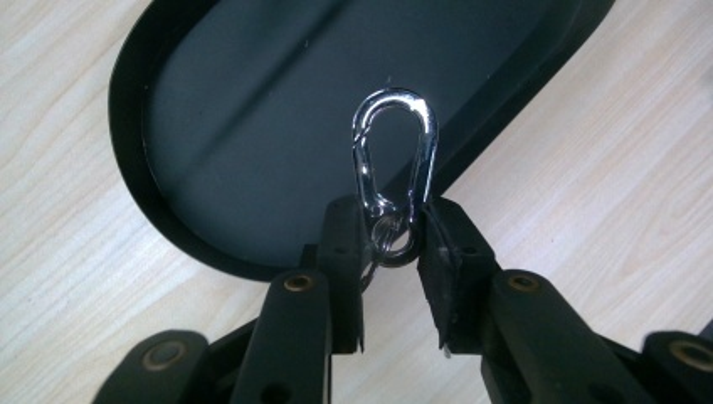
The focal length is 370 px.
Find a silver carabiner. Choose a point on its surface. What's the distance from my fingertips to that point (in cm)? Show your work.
Where the fingertips would meet: pixel (387, 226), depth ~ 11.4 cm
Silver carabiner: pixel (382, 209), depth ~ 10.4 cm
Ahead = object depth - fingertip depth = 10.4 - 11.4 = -1.0 cm
Right of the fingertips ~ -0.2 cm
Down from the fingertips ~ -0.5 cm
Distance = sqrt(ahead**2 + right**2 + down**2) = sqrt((-1.0)**2 + (-0.2)**2 + (-0.5)**2) = 1.1 cm
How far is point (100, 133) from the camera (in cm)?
18.4
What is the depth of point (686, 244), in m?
0.243
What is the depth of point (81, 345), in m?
0.188
